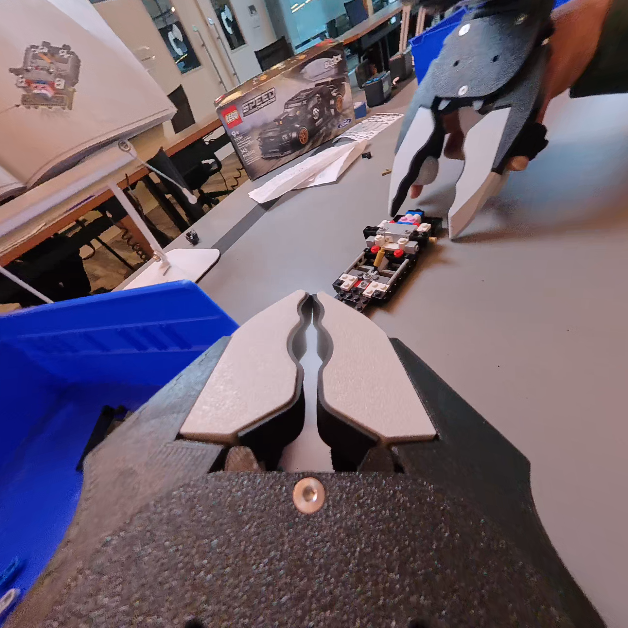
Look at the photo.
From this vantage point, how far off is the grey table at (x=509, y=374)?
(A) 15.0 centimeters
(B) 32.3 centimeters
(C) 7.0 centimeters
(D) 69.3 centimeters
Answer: A
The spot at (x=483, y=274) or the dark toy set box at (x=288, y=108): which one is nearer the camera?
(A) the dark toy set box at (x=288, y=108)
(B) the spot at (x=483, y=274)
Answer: B
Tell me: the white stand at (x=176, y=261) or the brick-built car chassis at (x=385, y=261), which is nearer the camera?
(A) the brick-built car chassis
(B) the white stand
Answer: A
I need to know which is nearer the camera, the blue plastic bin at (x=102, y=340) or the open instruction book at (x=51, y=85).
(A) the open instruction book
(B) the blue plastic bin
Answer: B
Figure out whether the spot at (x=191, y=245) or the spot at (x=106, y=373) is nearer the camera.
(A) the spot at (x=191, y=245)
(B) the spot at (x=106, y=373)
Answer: B
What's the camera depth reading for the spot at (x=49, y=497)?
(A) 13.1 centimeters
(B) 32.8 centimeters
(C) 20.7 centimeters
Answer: C
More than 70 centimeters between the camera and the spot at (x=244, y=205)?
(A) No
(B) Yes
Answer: A
